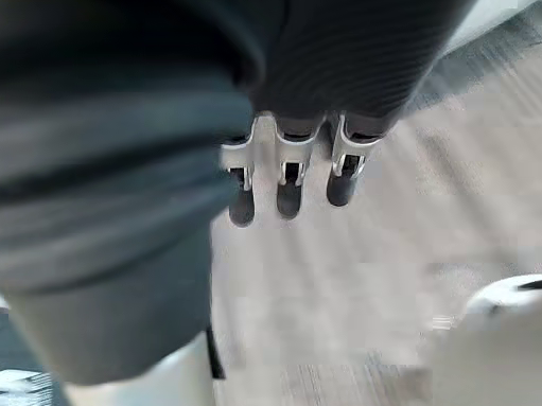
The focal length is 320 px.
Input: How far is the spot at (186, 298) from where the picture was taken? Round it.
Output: About 6 centimeters.
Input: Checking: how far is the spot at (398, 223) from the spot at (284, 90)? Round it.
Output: About 56 centimeters.
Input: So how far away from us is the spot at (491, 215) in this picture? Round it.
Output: About 52 centimeters.
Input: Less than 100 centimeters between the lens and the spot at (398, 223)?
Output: Yes.
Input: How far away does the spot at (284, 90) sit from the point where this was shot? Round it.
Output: About 7 centimeters.
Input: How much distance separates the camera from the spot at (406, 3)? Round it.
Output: About 5 centimeters.
